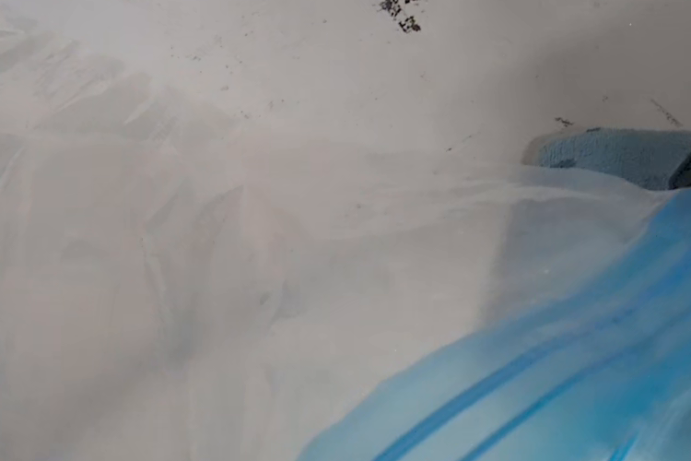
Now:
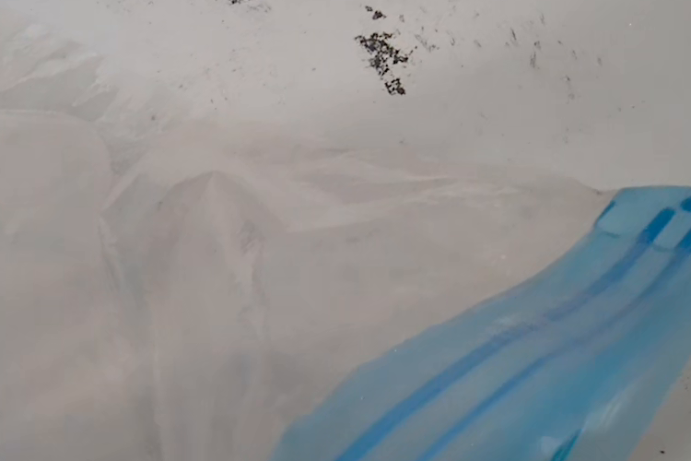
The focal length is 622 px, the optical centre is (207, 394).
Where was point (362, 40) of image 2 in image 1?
out of view
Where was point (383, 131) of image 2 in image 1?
[403, 72]
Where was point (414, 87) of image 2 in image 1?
[429, 22]
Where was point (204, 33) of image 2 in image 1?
[212, 5]
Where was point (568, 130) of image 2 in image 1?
[598, 38]
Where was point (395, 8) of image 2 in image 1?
out of view
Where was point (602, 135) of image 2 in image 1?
[634, 38]
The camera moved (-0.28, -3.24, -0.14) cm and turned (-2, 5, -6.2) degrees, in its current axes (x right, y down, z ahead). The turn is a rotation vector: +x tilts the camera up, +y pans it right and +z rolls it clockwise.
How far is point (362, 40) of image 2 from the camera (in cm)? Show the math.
Match in image 1: out of view, so can't triangulate
Estimated depth ≈ 37.9 cm
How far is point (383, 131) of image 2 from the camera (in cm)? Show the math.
Match in image 1: (403, 72)
Lens distortion: small, but non-square pixels can throw off triangulation
Estimated depth ≈ 35.5 cm
